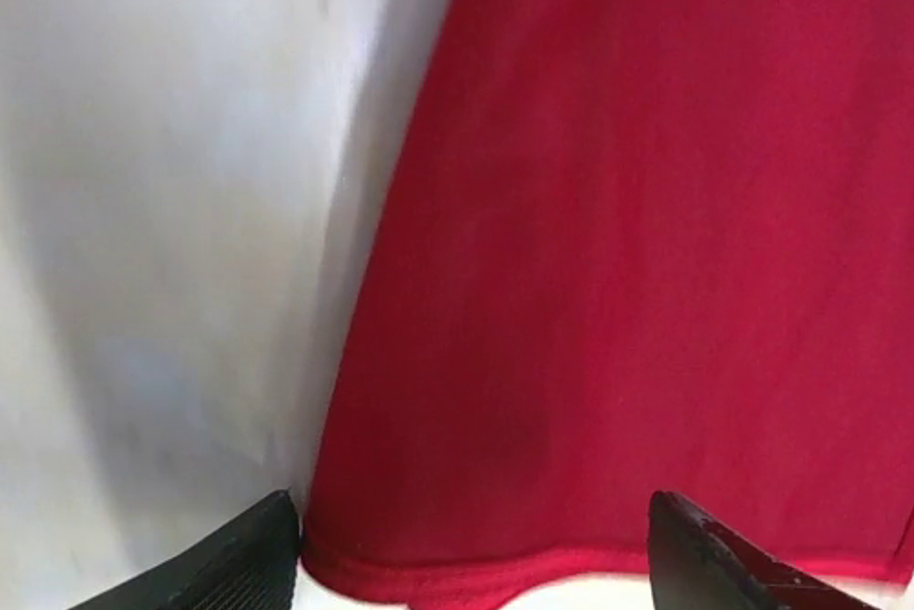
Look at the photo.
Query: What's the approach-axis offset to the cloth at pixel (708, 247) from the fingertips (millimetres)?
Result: 59
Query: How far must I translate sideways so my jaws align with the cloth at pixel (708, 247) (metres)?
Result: right by 0.05
